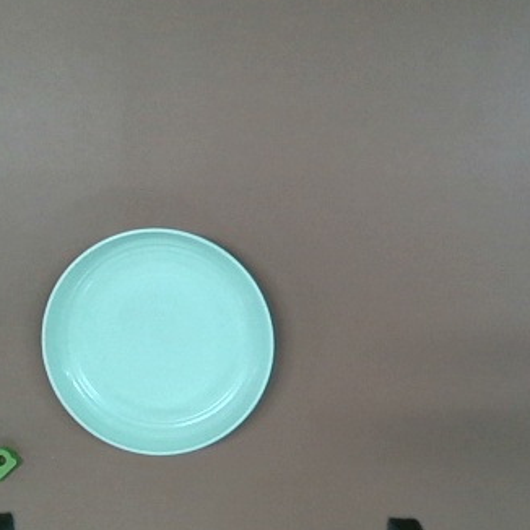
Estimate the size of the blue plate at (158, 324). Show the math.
Physical size ≈ 19.7 cm
Opposite edges: (43, 342), (273, 342)
Size in the image = 273 − 43 = 230 px
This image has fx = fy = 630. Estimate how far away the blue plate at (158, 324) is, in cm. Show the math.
Distance from the camera = focal length × physical size ÷ size in the image = 630 × 19.7 ÷ 230 = 54.0 cm
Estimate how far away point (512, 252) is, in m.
0.543
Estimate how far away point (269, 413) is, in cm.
57.0
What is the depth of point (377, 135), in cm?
52.9
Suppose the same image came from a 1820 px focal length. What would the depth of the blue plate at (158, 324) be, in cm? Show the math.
Distance from the camera = focal length × physical size ÷ size in the image = 1820 × 19.7 ÷ 230 = 155.9 cm
